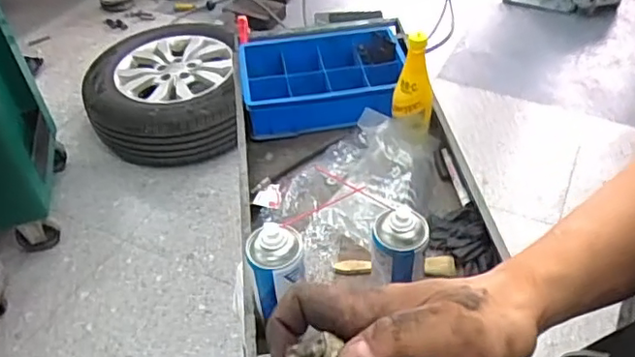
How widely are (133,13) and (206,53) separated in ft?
2.152

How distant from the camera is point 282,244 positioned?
25.82 inches

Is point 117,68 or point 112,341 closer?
point 112,341

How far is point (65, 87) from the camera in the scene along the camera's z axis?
2.198 m

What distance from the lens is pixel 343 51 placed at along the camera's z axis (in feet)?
3.486

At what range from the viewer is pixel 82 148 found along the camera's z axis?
6.514 feet

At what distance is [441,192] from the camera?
89.9 cm

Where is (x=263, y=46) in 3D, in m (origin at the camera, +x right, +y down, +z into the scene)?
(-0.102, -0.248, 1.092)

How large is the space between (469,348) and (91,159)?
1.854 metres

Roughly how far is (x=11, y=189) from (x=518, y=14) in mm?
1985

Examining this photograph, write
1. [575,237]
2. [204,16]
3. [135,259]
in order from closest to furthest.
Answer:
[575,237]
[135,259]
[204,16]

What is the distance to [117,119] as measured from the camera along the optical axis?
70.44 inches

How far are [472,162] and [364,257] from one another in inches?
47.07

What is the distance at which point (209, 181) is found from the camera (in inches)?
75.52

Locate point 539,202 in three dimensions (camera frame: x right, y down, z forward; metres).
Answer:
(0.672, 0.073, 1.749)

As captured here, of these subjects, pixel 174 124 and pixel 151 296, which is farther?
pixel 174 124

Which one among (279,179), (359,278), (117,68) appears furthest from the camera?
(117,68)

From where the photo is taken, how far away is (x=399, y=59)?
1.016 meters

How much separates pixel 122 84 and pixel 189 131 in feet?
1.005

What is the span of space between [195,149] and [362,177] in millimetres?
1142

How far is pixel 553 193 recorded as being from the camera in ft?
5.684

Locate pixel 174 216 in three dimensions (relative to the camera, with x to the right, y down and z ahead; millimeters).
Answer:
(-440, 115, 1829)

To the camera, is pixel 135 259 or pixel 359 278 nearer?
pixel 359 278
